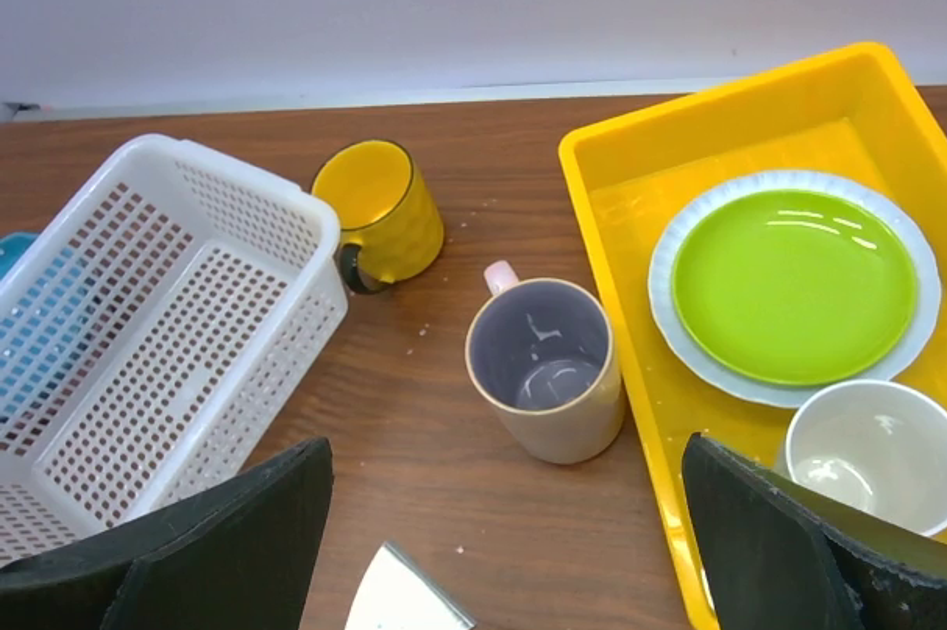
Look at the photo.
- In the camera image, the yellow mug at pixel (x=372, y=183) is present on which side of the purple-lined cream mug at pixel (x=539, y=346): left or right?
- left
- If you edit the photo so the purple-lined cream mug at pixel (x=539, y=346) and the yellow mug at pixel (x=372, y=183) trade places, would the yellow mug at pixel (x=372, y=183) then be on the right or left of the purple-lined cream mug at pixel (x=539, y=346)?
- right
